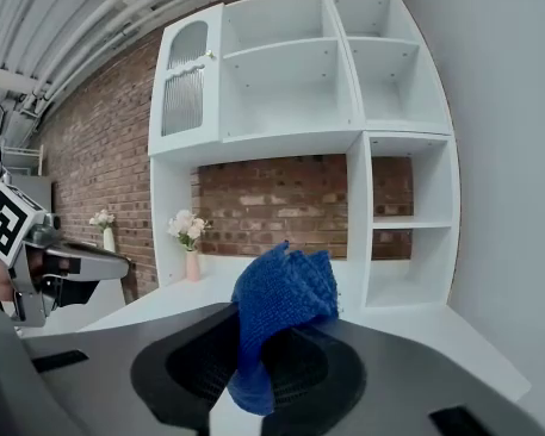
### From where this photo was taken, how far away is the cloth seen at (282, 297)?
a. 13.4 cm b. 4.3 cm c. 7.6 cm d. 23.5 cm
c

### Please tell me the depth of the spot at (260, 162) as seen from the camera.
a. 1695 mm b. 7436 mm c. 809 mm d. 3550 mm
c

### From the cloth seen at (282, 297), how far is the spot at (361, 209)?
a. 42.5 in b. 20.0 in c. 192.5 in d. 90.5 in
b

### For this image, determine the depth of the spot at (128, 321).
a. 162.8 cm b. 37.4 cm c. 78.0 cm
b

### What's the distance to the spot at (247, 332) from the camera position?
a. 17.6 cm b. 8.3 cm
b

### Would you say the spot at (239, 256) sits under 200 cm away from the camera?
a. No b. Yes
b

